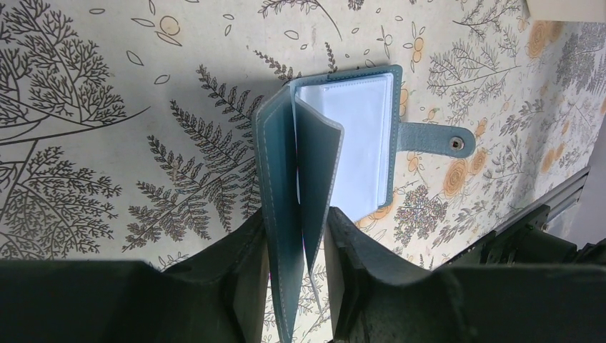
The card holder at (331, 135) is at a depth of 10.3 centimetres.
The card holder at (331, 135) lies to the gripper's right.
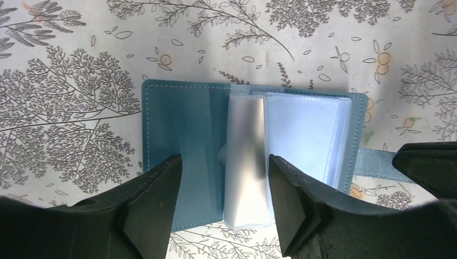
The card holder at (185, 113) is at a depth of 14.5 centimetres.
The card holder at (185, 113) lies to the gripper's left.
